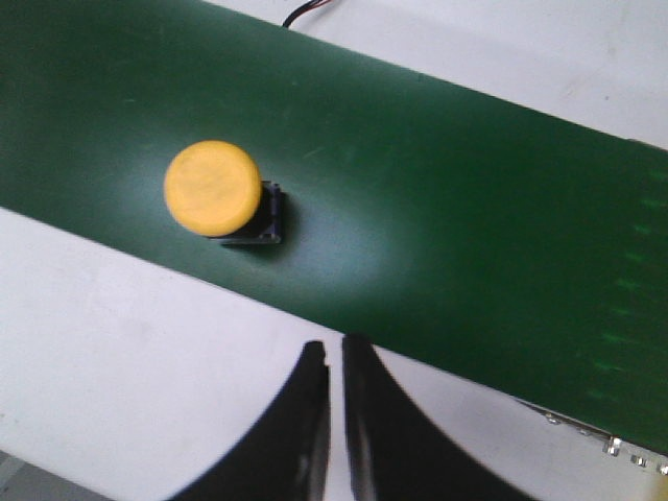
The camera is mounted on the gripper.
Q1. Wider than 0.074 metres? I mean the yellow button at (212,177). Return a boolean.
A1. false

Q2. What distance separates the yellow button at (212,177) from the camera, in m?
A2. Its depth is about 0.185 metres.

